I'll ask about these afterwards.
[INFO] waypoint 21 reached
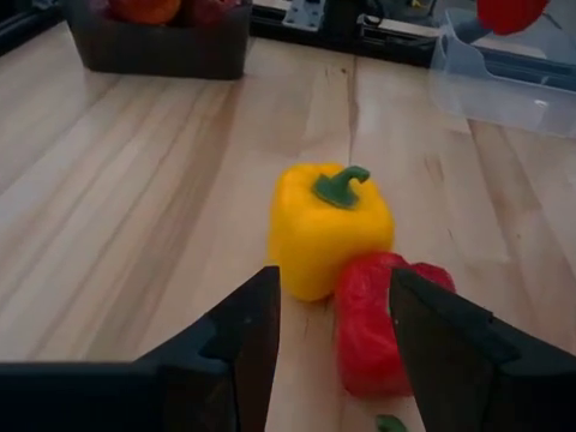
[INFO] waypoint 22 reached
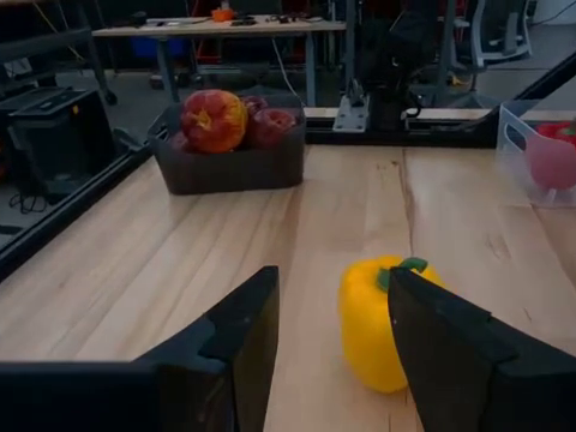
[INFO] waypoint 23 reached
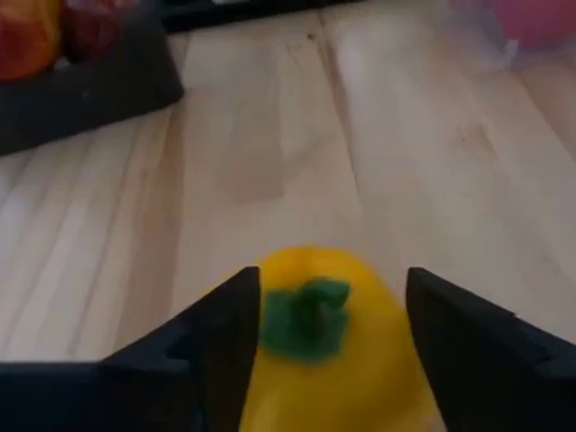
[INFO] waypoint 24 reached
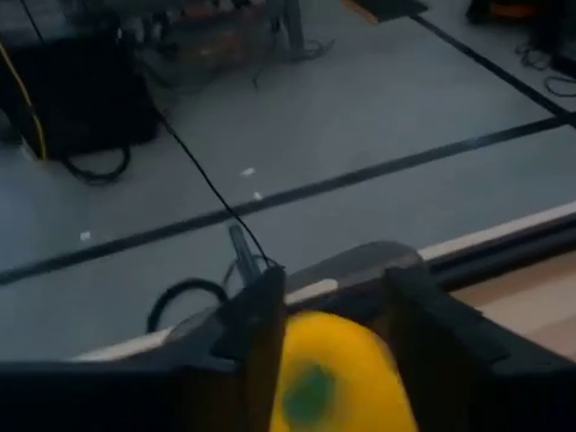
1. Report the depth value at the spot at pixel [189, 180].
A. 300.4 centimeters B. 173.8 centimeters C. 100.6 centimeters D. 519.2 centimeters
B.
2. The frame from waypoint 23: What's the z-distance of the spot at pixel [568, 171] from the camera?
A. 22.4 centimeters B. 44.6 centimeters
A.
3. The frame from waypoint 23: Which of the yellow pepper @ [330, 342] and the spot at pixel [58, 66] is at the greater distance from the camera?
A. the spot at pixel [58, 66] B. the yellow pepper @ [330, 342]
A.
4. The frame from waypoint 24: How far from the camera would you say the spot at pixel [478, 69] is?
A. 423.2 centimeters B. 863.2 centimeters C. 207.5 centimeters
C.
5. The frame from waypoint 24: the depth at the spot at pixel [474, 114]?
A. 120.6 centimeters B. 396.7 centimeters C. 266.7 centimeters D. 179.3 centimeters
D.
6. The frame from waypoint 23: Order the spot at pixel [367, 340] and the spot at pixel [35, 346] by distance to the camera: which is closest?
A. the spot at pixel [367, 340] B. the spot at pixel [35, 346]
A.
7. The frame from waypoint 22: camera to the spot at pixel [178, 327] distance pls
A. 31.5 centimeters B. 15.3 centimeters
A.
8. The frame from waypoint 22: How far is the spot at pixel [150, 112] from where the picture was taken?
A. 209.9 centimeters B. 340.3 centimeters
B.
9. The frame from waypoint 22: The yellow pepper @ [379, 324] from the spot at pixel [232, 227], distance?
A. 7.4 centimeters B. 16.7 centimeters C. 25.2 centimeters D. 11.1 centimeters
C.
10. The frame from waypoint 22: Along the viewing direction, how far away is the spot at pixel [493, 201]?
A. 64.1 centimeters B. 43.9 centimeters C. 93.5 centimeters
B.
